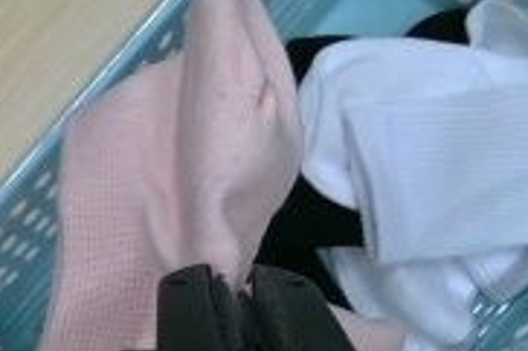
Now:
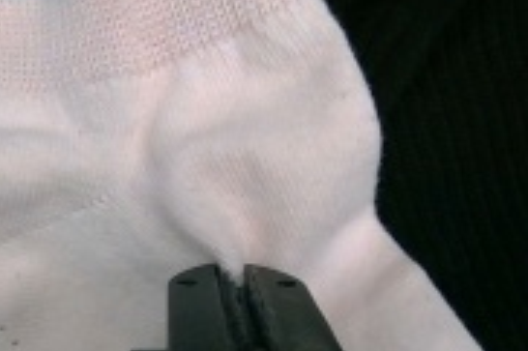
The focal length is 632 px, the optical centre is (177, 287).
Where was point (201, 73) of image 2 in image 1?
hidden
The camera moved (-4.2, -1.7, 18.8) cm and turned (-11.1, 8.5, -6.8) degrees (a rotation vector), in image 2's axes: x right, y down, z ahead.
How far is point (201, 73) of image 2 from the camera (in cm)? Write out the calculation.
Same point in image 1: hidden, so can't triangulate
Depth by eye ≈ 9.3 cm
